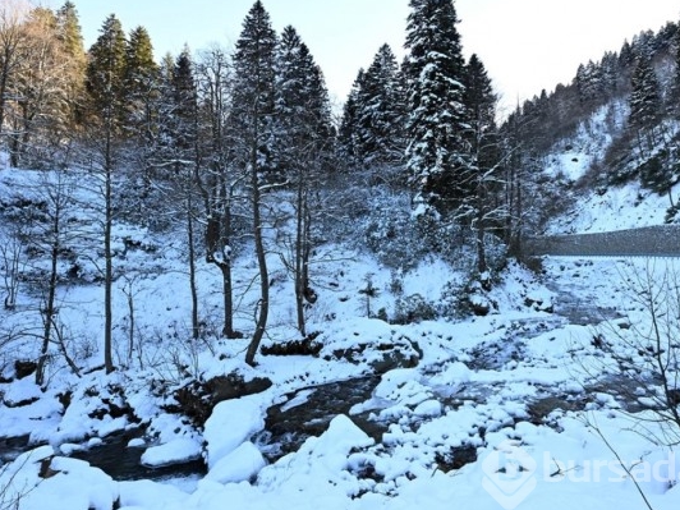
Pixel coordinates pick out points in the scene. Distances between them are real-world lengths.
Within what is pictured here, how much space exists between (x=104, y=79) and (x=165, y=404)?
20501mm

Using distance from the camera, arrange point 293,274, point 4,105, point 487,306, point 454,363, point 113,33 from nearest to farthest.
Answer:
1. point 454,363
2. point 487,306
3. point 293,274
4. point 4,105
5. point 113,33

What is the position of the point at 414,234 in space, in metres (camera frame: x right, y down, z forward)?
(4.13, -1.14, 21.98)

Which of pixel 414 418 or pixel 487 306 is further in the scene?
pixel 487 306

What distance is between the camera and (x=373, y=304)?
19.2 metres

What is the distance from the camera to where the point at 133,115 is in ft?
83.4

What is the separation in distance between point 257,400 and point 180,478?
2.87 meters

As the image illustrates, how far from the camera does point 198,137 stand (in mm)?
15615

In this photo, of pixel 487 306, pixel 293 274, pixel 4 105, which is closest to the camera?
pixel 487 306

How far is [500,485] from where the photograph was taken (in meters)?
5.22

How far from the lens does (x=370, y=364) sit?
13.0 meters

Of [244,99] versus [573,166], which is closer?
[244,99]

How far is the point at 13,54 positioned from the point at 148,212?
43.6 ft

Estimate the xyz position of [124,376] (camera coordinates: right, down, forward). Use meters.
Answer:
(-6.63, 3.74, 12.77)

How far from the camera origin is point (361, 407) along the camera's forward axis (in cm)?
1007

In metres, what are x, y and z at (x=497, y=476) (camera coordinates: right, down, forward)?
(2.16, 3.01, 5.46)

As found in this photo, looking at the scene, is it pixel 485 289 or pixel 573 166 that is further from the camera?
pixel 573 166

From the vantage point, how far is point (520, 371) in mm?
10902

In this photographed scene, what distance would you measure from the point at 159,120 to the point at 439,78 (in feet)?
52.6

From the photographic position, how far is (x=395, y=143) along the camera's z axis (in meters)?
28.7

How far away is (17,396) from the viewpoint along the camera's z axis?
12.8 m

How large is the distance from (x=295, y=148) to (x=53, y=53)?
2409 centimetres

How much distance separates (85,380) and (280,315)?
7.92 metres
